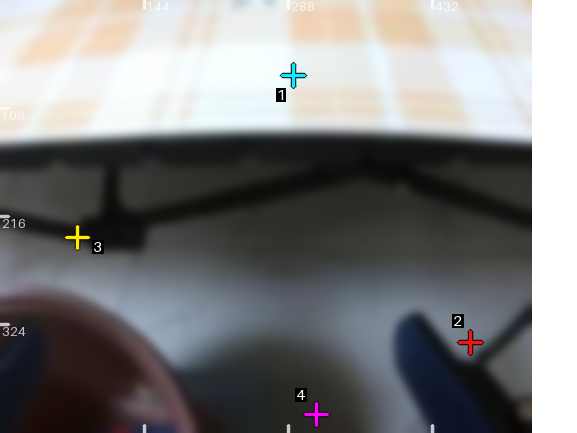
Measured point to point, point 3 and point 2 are 52 cm apart.
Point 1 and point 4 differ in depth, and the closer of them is point 1.
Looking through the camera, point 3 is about 31 cm away.
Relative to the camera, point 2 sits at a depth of 55 cm.
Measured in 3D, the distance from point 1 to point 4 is 50 cm.
